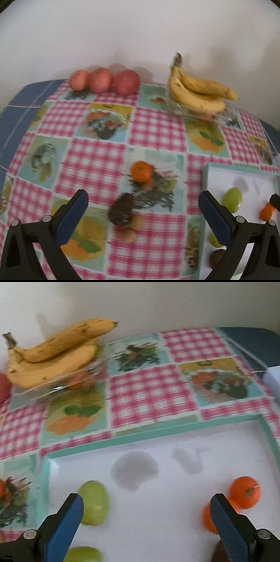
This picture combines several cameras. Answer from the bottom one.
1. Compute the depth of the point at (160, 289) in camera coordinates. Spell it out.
Thirty-three centimetres
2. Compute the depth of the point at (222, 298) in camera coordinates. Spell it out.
Thirty-four centimetres
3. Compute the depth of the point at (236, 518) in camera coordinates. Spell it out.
Seven centimetres
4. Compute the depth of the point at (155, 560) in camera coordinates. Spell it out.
Sixteen centimetres
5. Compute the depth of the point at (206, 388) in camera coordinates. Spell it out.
Twenty-eight centimetres
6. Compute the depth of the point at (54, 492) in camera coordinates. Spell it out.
Twenty-two centimetres
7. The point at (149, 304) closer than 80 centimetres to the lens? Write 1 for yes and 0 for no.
1
